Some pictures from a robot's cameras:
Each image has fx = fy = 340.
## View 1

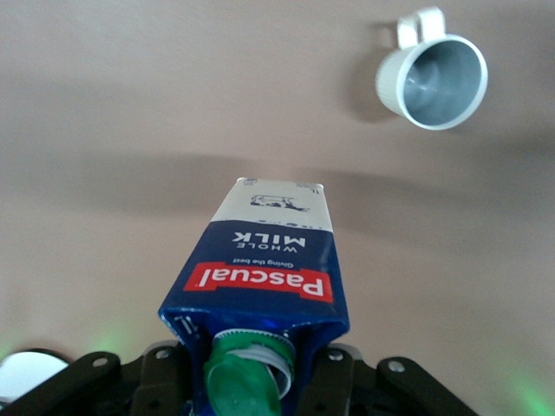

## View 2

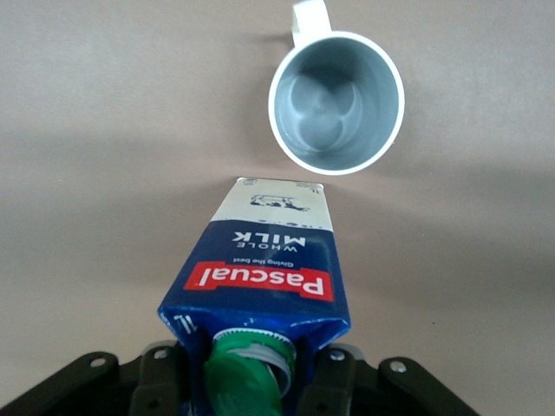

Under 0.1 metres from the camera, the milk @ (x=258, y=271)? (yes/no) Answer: No
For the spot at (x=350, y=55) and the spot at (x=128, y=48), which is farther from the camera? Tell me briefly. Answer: I think the spot at (x=128, y=48).
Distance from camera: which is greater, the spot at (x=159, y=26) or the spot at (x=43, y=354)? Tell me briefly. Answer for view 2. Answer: The spot at (x=43, y=354) is further.
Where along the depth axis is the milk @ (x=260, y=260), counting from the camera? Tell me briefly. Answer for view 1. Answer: The camera is 0.141 metres from the milk @ (x=260, y=260).
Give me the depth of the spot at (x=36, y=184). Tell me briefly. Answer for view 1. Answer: Roughly 0.464 metres from the viewpoint.
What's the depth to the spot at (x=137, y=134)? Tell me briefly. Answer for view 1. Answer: Somewhere near 0.434 metres.
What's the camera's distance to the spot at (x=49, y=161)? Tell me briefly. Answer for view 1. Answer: The spot at (x=49, y=161) sits about 0.451 metres away.
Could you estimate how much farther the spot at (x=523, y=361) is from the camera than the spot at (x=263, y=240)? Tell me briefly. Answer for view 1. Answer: The spot at (x=523, y=361) is 0.411 metres farther back.
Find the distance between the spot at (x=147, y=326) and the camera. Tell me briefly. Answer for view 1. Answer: 0.559 metres or so.
